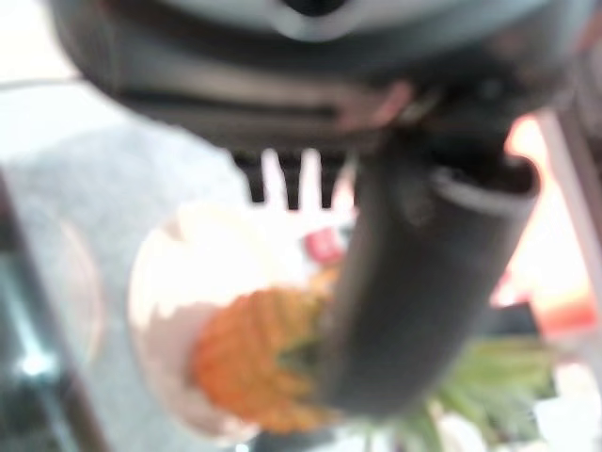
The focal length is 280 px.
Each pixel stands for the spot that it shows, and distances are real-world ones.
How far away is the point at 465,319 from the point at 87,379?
0.497ft

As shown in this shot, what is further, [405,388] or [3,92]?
[3,92]

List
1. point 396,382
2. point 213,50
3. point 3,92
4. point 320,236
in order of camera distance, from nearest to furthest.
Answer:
point 213,50
point 396,382
point 3,92
point 320,236

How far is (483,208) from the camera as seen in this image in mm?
50

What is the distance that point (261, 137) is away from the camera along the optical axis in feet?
0.207

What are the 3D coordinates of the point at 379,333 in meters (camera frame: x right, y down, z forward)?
(0.017, 0.025, 0.075)

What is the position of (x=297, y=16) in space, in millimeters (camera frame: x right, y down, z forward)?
(-2, -30, 39)

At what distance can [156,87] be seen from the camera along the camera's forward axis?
47mm

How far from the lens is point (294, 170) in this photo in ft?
0.416

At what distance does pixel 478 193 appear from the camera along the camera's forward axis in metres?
0.050

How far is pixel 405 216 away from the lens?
55 millimetres

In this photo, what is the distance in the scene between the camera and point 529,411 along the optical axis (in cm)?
15.6

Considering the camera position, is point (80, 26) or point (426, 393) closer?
point (80, 26)

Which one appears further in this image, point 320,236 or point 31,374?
point 320,236

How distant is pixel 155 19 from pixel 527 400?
0.194 m

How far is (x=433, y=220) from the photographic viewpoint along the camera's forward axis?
53mm

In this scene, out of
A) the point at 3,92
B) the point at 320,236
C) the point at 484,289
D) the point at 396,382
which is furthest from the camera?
the point at 320,236

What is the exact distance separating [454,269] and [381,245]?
15mm

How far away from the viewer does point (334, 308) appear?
84mm

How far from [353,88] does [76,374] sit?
15.5 centimetres

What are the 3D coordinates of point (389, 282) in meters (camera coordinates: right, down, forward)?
(0.017, 0.010, 0.065)

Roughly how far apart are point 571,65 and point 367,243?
1.79 inches

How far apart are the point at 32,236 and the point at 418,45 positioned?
15.7 centimetres
